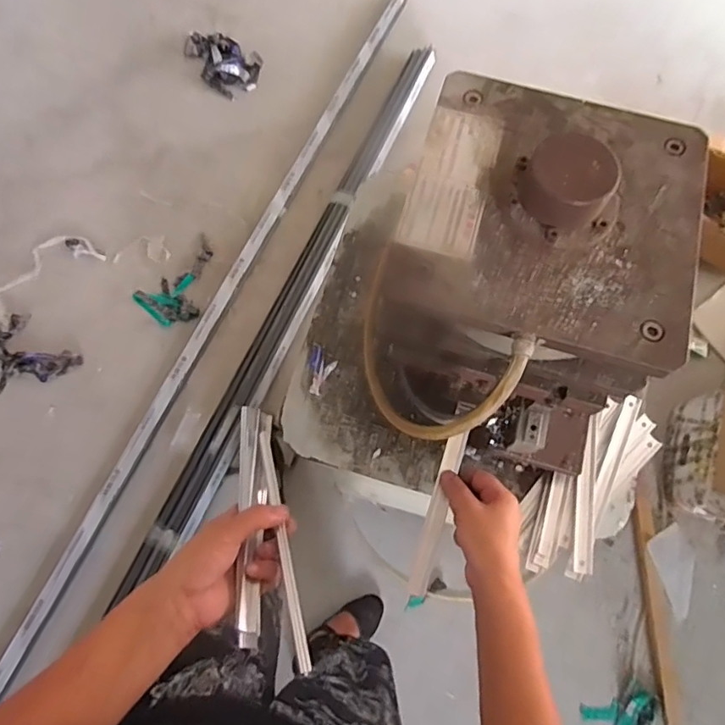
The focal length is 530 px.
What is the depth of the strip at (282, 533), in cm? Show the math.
Edge pixels: (261, 413), (303, 675)
Real size ≈ 24.8 cm
Size in the image = sqrt((303 - 261)^2 + (675 - 413)^2) = 265 px
Depth = focal length * real size / size in the image = 530 * 24.8 / 265 = 49.6 cm
